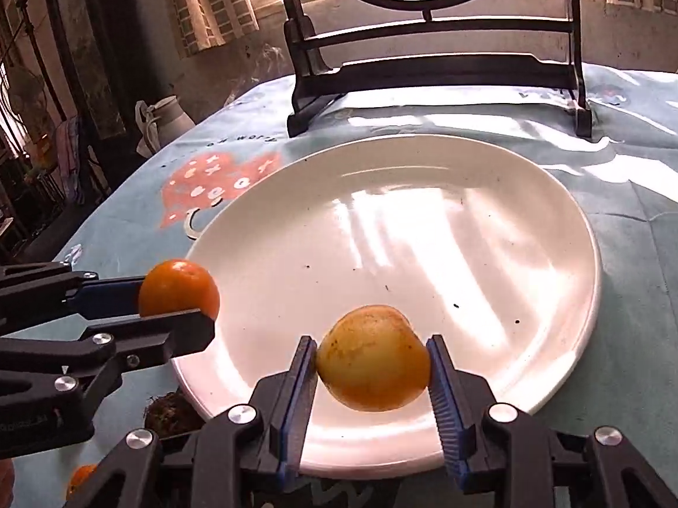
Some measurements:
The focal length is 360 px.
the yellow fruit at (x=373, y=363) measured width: 3 cm
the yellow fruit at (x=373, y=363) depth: 10 cm
